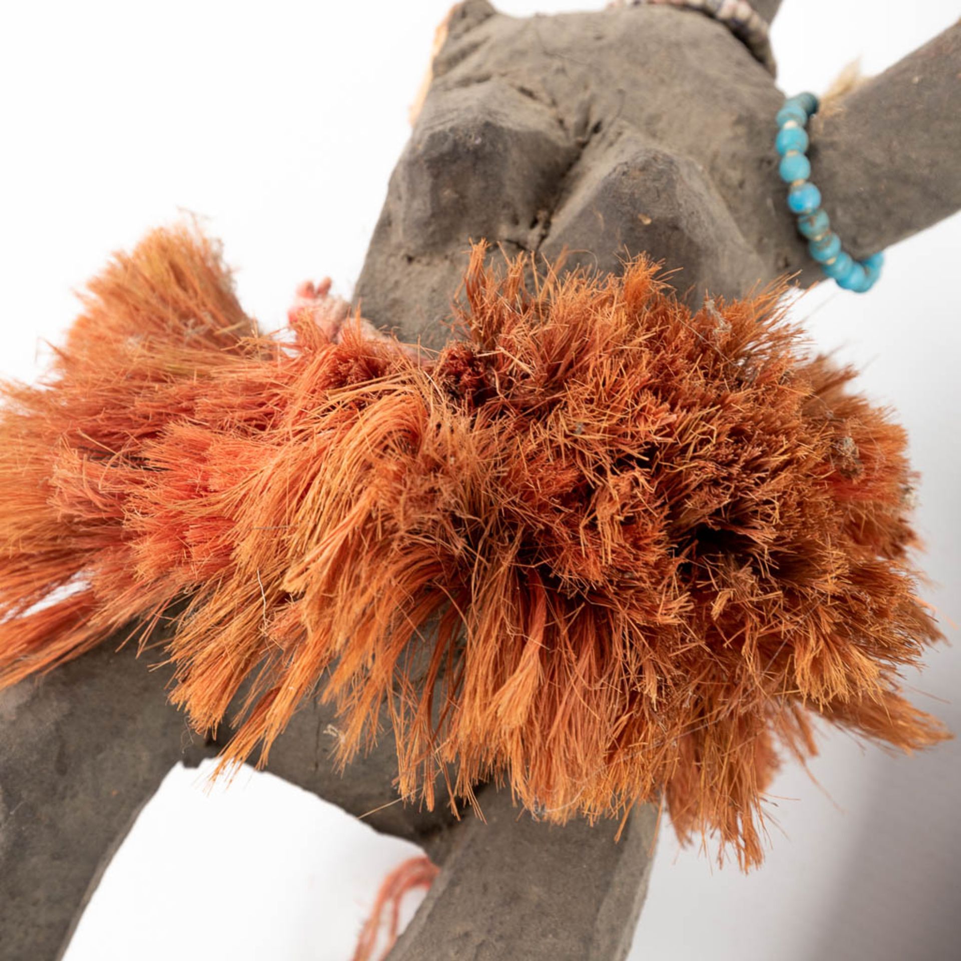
Say the depth of the turquoise bead bracelet. Give it in m. Roughly is fine. Leave out the unit.
0.18

Whats the length of the turquoise bead bracelet
Give it in m. Roughly is fine. Leave out the unit.
0.04

